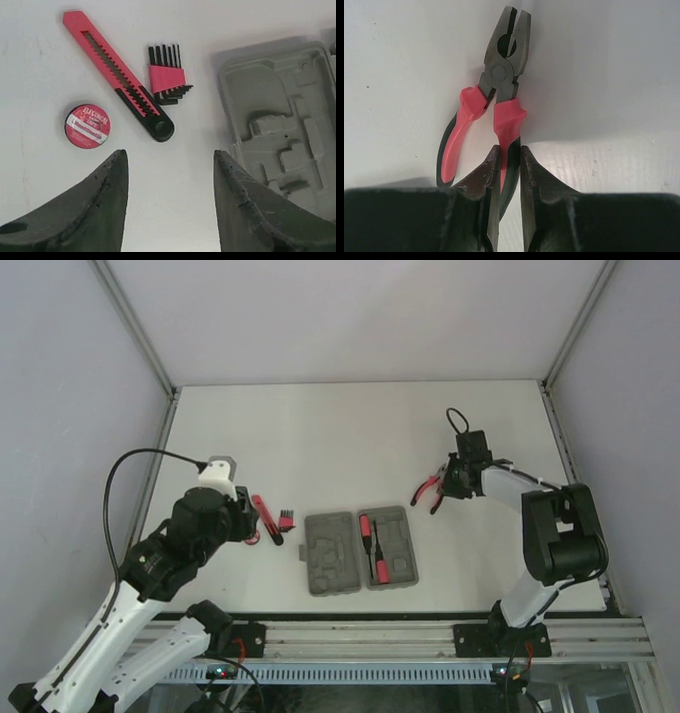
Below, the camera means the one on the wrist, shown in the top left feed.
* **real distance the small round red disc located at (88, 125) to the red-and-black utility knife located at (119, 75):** 5.7 centimeters.
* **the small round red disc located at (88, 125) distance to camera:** 34.2 centimeters.
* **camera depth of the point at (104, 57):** 35.3 centimeters.
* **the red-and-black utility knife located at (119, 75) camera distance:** 35.1 centimeters.
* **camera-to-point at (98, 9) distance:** 36.6 centimeters.
